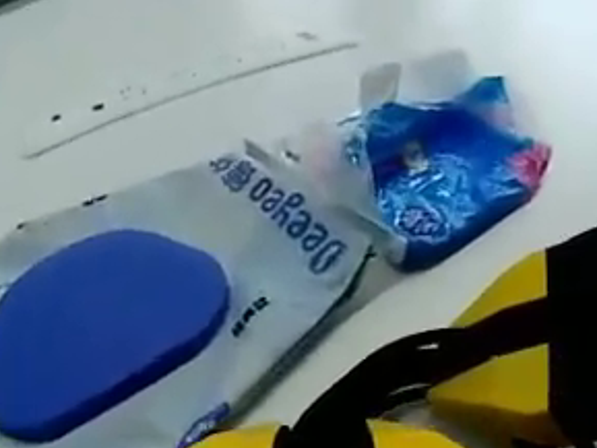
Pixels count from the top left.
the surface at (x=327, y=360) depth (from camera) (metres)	0.155
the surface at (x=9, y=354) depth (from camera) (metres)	0.135
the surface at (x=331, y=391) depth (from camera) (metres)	0.131
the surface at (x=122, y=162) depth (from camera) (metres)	0.243
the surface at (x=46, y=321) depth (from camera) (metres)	0.147
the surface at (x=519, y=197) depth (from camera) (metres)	0.213
